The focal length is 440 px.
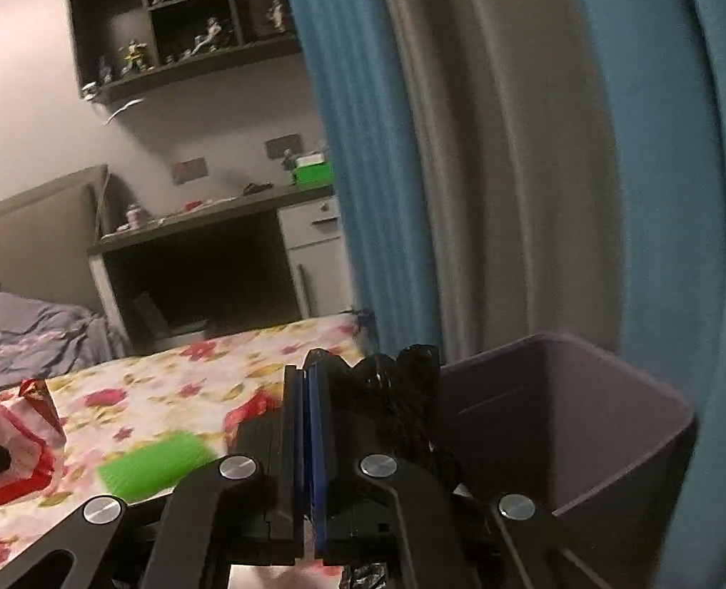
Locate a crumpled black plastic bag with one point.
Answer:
[396,400]

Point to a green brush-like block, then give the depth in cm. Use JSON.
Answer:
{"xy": [153, 461], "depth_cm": 39.8}

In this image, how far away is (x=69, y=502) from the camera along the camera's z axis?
0.358 metres

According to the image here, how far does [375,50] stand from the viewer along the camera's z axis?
56.8 cm

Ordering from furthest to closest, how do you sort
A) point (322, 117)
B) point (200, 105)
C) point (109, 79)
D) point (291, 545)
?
point (200, 105) → point (109, 79) → point (322, 117) → point (291, 545)

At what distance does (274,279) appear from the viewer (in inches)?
64.10

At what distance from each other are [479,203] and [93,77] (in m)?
1.766

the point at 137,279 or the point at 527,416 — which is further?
the point at 137,279

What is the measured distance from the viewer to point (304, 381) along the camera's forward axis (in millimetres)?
115

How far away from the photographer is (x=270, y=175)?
1943mm

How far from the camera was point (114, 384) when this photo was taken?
62.5 cm

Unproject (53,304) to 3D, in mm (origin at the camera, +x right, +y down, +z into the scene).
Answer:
(-1254, 56, 1479)

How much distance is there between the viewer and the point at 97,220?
5.195 ft

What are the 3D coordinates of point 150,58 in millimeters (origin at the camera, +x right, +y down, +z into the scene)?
(-883, -1018, 1532)

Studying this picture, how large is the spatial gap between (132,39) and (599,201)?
76.86 inches

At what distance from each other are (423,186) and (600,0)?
1.262ft

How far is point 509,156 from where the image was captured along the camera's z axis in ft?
1.537

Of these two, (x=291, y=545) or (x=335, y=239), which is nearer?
(x=291, y=545)

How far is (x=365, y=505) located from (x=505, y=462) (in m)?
0.498

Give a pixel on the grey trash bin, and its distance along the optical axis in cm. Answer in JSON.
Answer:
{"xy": [578, 436], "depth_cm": 46.6}
